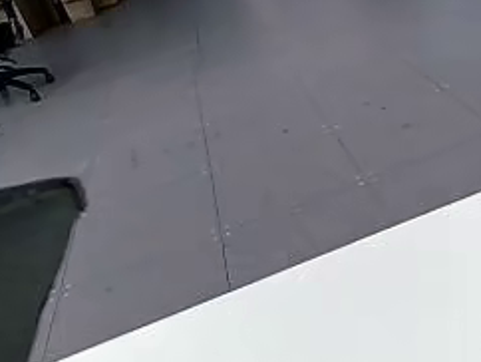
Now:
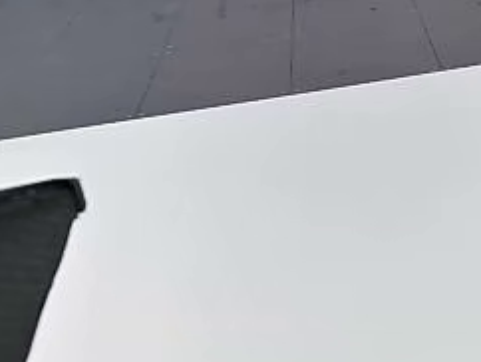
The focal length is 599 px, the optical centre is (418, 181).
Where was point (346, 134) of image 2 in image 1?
[316, 311]
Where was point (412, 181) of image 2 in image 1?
[388, 348]
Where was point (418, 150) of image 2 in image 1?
[384, 314]
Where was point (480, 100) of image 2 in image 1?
[425, 252]
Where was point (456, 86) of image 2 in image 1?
[401, 242]
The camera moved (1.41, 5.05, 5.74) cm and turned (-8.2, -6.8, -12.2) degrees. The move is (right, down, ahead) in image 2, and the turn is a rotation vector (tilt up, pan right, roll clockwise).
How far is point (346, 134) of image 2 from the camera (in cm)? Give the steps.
In image 1: (316, 311)
Lens distortion: small
Without the rotation = (316, 311) rotated by (8.2, 6.8, 12.2) degrees = (374, 207)
Shift in y = 207 − 134 = 73 px
Pixels from centre = 207 − 181 = 26 px
Depth = (focal length × move down − pixels from centre × move ahead) / shift = (599 × 5.05 − 26 × 5.74) / 73 = (3024.95 − 149.24) / 73 = 2875.71 / 73 = 39.4 cm
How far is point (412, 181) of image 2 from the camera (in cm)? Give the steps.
In image 1: (388, 348)
Lens distortion: small
Without the rotation = (388, 348) rotated by (8.2, 6.8, 12.2) degrees = (434, 257)
Shift in y = 257 − 181 = 76 px
Pixels from centre = 257 − 181 = 76 px
Depth = (focal length × move down − pixels from centre × move ahead) / shift = (599 × 5.05 − 76 × 5.74) / 76 = (3024.95 − 436.24) / 76 = 2588.71 / 76 = 34.1 cm
